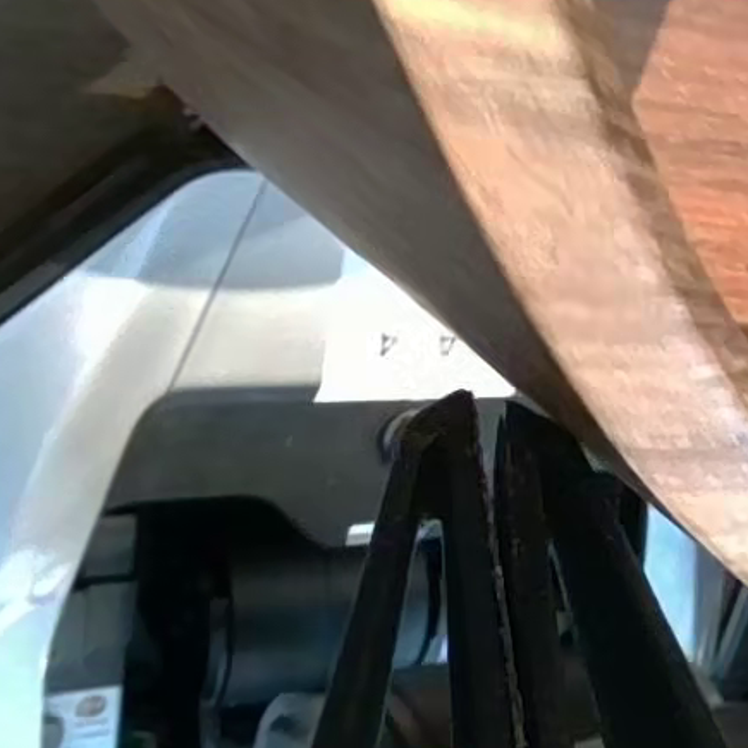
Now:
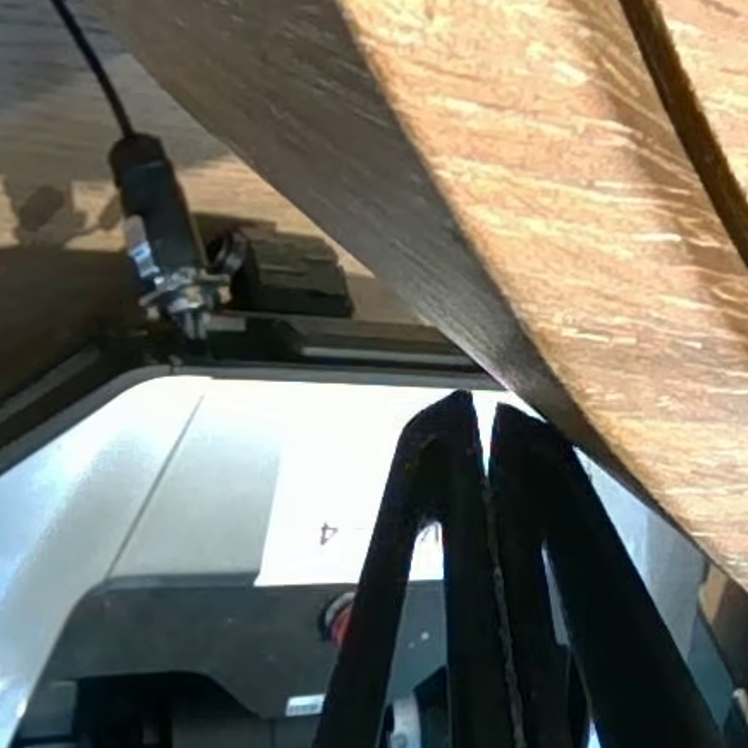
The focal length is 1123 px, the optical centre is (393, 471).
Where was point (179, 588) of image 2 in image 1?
[239, 405]
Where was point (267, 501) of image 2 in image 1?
[327, 306]
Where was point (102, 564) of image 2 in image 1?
[162, 378]
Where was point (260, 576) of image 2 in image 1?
[320, 391]
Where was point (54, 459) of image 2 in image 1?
[112, 262]
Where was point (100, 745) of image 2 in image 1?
[159, 592]
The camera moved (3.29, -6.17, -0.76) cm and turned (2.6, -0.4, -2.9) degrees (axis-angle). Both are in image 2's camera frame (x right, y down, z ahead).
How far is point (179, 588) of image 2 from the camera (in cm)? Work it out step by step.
In image 1: (239, 405)
Lens distortion: small
Corrected for the turn = (239, 405) rotated by (-2.6, 0.4, 2.9) degrees = (249, 449)
Shift in y = 449 - 588 = -139 px
Pixels from centre = 449 - 471 = -22 px
Depth = (focal length * move down - pixels from centre * move ahead) / shift = (1123 * (-6.17) - (-22) * (-0.76)) / (-139) = (-6928.91 - 16.72) / (-139) = -6945.63 / (-139) = 50.0 cm
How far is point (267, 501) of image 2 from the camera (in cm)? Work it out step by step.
In image 1: (327, 306)
Lens distortion: small
Corrected for the turn = (327, 306) rotated by (-2.6, 0.4, 2.9) degrees = (342, 355)
Shift in y = 355 - 501 = -146 px
Pixels from centre = 355 - 471 = -116 px
Depth = (focal length * move down - pixels from centre * move ahead) / shift = (1123 * (-6.17) - (-116) * (-0.76)) / (-146) = (-6928.91 - 88.16) / (-146) = -7017.07 / (-146) = 48.1 cm
